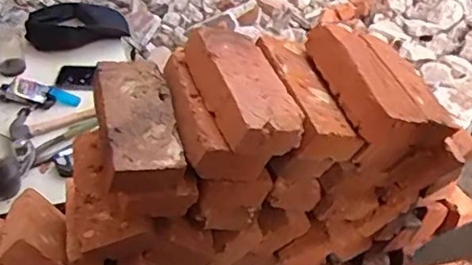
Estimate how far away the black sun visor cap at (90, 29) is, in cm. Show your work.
Edge pixels: (24, 37), (124, 17)
True size ≈ 24.4 cm
Apparent size = √((124 − 24)² + (37 − 17)²) = 102 px
Focal length ≈ 540 px
Distance from the camera = focal length × true size / apparent size = 540 × 24.4 / 102 = 129.2 cm
